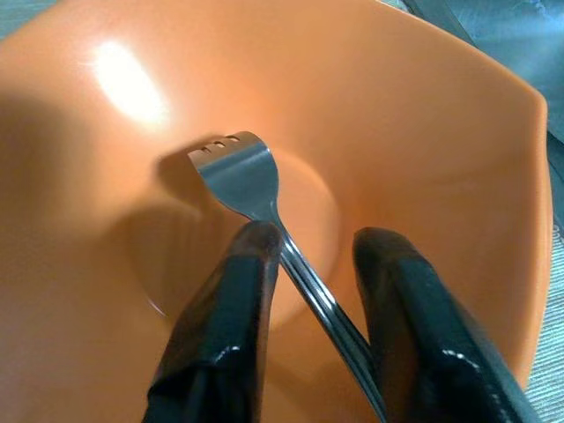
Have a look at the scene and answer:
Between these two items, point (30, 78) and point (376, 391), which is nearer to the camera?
point (376, 391)

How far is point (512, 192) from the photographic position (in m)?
0.118

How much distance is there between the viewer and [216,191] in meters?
0.136

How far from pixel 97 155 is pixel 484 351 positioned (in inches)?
5.81

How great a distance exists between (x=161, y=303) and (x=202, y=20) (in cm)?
11.8

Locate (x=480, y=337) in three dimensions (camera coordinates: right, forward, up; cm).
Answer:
(3.4, 6.2, -2.2)

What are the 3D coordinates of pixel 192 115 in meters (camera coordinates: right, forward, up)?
(-0.043, 0.164, 0.046)

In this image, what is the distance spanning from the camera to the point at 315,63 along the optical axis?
0.157m

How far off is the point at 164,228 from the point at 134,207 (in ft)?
0.053

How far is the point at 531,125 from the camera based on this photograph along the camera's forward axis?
12.0 cm

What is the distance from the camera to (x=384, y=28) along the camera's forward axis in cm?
14.5

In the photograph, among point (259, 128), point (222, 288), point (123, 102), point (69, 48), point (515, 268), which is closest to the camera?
point (222, 288)

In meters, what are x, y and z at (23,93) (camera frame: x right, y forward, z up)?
(-0.090, 0.121, 0.042)

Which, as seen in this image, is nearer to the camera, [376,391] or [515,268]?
[376,391]

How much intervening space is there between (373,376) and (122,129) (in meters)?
0.135

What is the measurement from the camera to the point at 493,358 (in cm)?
6.1

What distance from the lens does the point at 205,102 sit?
0.539 feet

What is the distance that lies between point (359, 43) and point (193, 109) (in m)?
0.080

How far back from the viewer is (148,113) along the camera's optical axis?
156mm

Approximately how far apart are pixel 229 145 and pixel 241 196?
24 mm

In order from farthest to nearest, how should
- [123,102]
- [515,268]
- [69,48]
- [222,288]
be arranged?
[123,102] → [69,48] → [515,268] → [222,288]

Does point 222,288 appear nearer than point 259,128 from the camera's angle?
Yes

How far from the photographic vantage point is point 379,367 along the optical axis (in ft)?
0.261
